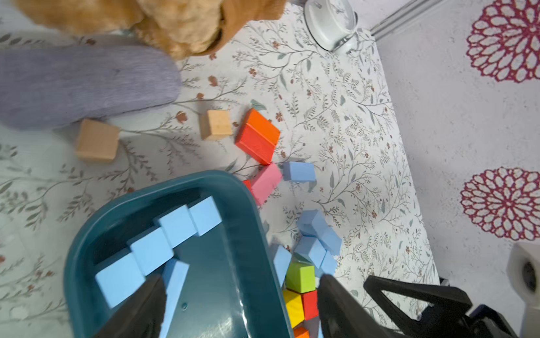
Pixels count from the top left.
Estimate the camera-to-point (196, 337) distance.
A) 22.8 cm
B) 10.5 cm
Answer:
A) 22.8 cm
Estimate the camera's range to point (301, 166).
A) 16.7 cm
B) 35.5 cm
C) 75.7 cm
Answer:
B) 35.5 cm
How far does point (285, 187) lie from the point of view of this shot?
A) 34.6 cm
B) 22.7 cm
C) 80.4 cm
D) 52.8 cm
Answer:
A) 34.6 cm
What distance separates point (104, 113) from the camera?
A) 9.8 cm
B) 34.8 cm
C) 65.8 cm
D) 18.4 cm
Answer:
D) 18.4 cm
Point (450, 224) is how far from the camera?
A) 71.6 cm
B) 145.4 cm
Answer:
A) 71.6 cm
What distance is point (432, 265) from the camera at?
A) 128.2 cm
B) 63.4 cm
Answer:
B) 63.4 cm
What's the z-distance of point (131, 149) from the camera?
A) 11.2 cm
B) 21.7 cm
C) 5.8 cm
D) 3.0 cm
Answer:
B) 21.7 cm
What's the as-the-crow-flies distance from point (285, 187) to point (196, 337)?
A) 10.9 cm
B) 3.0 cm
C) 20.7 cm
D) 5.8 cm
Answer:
C) 20.7 cm
